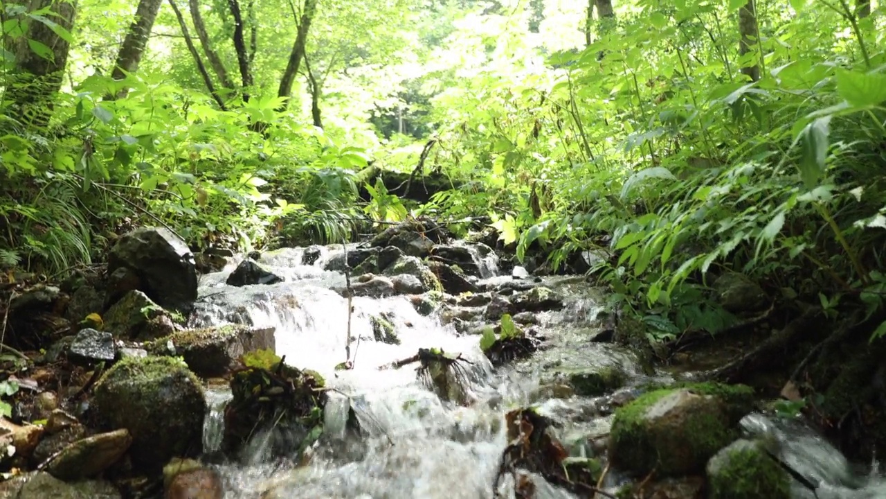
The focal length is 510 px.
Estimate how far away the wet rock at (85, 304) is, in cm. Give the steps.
Edges: (68, 303), (104, 303)
True size ≈ 28.2 cm
Size in pixels = 104 − 68 = 36 px
Depth = focal length × true size ÷ size in pixels = 510 × 28.2 ÷ 36 = 399.5 cm
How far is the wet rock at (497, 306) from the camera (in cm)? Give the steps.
Edges: (484, 310), (515, 310)
True size ≈ 30.2 cm
Size in pixels = 515 − 484 = 31 px
Depth = focal length × true size ÷ size in pixels = 510 × 30.2 ÷ 31 = 496.8 cm
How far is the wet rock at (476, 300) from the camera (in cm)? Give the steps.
Edges: (457, 300), (491, 299)
True size ≈ 35.8 cm
Size in pixels = √((491 − 457)² + (300 − 299)²) = 34 px
Depth = focal length × true size ÷ size in pixels = 510 × 35.8 ÷ 34 = 537.0 cm
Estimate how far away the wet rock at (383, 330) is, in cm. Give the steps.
Edges: (381, 313), (389, 344)
True size ≈ 30.0 cm
Size in pixels = √((389 − 381)² + (344 − 313)²) = 32 px
Depth = focal length × true size ÷ size in pixels = 510 × 30.0 ÷ 32 = 478.1 cm
